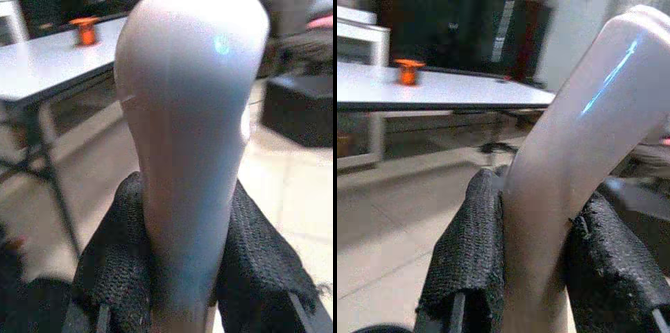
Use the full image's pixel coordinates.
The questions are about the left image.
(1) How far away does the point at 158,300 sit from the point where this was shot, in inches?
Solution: 2.8 inches
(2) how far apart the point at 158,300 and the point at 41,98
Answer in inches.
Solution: 22.0 inches
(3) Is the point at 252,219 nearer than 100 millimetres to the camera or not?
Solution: yes
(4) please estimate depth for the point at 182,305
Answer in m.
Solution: 0.069 metres
